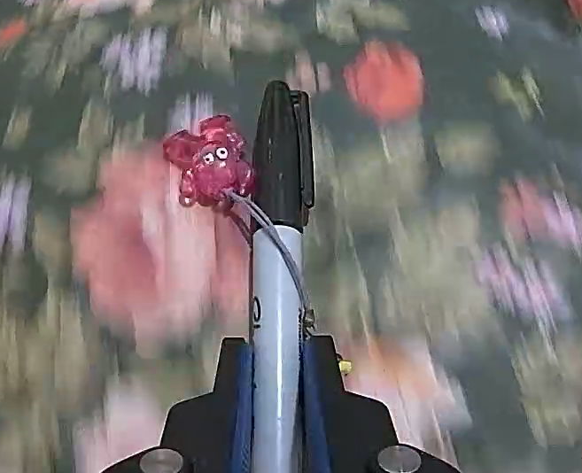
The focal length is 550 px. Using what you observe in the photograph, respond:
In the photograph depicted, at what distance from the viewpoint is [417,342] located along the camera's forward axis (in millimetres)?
125

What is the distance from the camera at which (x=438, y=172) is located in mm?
144

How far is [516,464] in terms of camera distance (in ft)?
0.361

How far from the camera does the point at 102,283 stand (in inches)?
5.37

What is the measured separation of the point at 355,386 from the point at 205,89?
98 mm

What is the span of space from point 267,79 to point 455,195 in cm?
6.6

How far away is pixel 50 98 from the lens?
170 millimetres

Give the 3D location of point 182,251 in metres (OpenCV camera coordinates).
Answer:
(-0.028, 0.004, 0.139)

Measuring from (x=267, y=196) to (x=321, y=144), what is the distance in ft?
0.089

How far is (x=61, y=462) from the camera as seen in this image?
11.7cm

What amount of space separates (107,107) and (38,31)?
63 mm

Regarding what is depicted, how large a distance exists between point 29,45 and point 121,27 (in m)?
0.040

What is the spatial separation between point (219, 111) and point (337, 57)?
0.134ft

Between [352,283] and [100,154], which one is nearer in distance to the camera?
[352,283]

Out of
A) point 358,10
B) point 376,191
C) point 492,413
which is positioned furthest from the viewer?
point 358,10

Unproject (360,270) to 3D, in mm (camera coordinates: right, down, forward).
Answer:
(17, 8, 134)

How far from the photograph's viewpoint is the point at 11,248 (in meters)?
0.144

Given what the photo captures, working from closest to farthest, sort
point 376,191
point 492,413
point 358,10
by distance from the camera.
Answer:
point 492,413 < point 376,191 < point 358,10

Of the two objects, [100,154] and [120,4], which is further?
[120,4]

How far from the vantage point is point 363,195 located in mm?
142

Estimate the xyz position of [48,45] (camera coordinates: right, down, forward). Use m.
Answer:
(-0.092, -0.073, 0.184)

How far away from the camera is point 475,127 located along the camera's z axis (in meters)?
0.149

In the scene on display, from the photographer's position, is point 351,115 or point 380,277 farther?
point 351,115
